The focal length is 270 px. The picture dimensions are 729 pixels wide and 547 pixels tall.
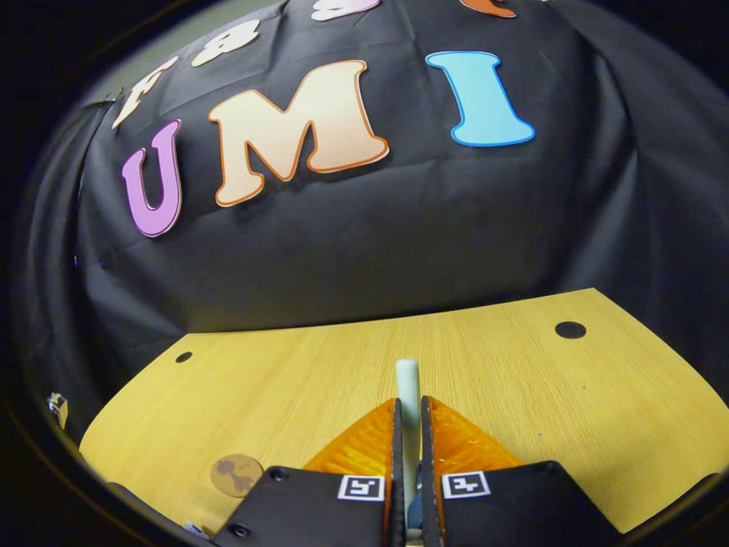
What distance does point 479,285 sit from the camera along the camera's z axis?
496mm

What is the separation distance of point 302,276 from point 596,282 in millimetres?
670

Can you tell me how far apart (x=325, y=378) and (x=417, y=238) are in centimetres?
31.9

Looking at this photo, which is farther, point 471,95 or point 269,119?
point 269,119

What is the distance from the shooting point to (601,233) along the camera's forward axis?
0.420 m

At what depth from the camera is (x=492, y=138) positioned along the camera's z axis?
403 mm

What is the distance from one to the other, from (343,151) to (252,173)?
0.195 meters

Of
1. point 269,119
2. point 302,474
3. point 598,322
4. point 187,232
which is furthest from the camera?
point 187,232

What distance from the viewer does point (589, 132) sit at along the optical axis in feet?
1.138

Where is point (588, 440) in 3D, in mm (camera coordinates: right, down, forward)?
(208, 185, 136)

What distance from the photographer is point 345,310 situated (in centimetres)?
55.2

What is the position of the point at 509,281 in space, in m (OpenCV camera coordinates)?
(0.294, 0.016, 0.486)

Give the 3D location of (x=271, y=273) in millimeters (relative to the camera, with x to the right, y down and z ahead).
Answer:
(-201, -1, 548)

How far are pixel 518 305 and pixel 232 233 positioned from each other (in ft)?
2.021

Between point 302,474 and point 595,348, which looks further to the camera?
point 595,348

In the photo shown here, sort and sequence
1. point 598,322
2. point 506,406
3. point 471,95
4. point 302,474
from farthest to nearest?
point 471,95 → point 598,322 → point 506,406 → point 302,474

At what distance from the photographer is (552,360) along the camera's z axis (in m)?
0.273

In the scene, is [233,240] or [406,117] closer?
[406,117]

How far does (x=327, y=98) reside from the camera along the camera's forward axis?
0.419m

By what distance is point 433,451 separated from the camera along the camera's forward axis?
0.262ft

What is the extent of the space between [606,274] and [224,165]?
915 mm

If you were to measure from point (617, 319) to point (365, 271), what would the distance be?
1.594 feet

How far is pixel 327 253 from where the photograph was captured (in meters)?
0.517
